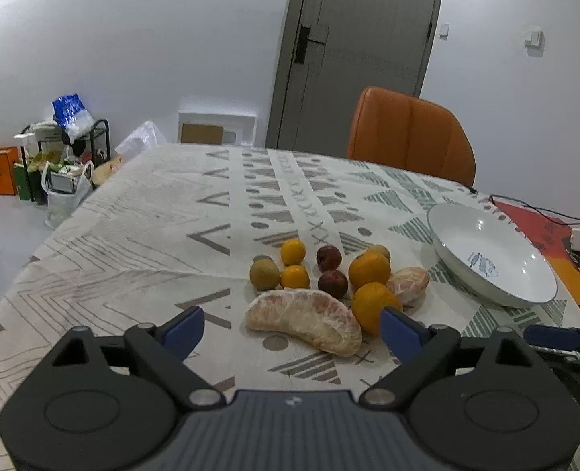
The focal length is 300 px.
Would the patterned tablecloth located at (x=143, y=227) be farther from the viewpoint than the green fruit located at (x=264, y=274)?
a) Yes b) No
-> a
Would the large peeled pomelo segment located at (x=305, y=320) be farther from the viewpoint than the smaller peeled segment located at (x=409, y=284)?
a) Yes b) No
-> b
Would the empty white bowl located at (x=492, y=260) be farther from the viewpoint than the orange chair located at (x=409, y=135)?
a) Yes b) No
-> b
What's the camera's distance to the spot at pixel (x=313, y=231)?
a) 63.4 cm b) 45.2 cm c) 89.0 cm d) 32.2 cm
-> d
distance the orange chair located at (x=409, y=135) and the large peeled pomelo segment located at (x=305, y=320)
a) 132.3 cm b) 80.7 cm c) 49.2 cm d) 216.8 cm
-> b
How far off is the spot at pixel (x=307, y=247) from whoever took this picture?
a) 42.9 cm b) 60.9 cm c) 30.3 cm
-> c
